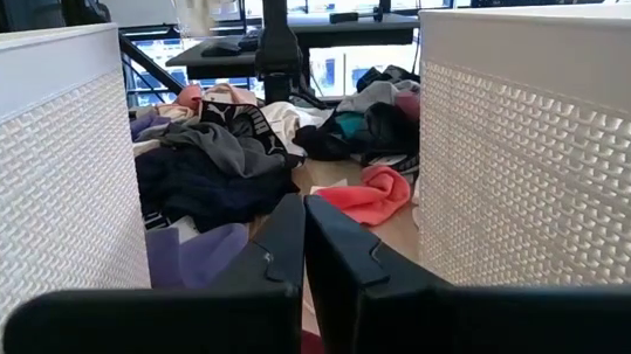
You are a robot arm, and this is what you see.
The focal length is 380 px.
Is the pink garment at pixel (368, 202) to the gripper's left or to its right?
right
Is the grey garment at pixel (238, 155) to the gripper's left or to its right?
left
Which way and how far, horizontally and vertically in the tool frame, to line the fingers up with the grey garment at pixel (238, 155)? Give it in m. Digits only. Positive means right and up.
-0.057, -0.133
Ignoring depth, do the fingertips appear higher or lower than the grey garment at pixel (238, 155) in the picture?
Lower.
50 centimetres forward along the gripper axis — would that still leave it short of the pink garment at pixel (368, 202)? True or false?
False.
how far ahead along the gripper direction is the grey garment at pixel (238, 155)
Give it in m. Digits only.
0.360
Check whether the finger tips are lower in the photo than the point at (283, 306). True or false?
False.
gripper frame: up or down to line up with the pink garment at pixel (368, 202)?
down
